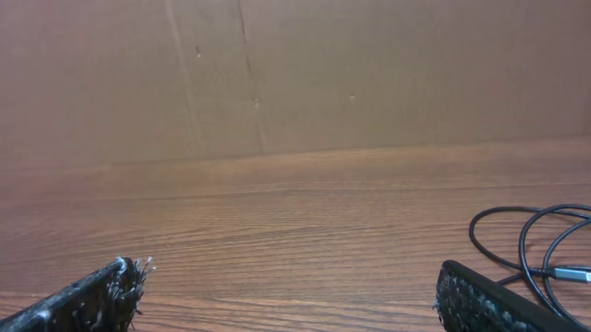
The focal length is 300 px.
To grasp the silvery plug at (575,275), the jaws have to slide right.
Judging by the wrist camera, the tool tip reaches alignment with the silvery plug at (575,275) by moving down.
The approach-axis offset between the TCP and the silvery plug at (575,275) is 0.130 metres.
